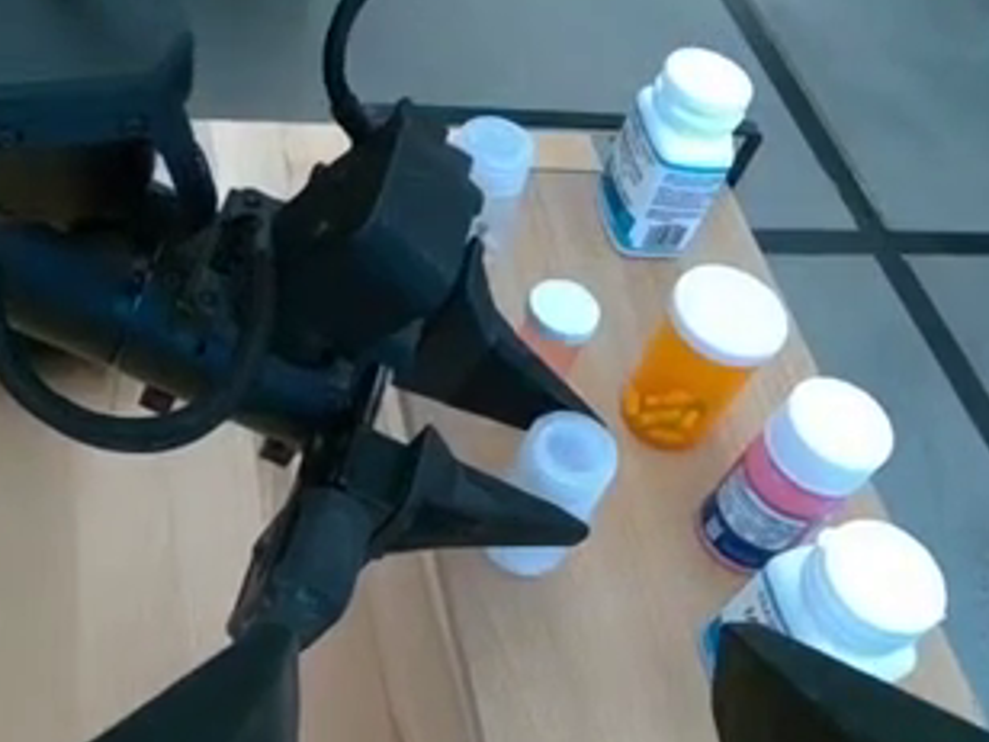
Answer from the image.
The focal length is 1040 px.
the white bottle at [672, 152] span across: 0.05 metres
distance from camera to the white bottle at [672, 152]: 0.44 metres
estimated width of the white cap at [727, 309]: 0.04 metres
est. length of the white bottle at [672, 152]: 0.09 metres
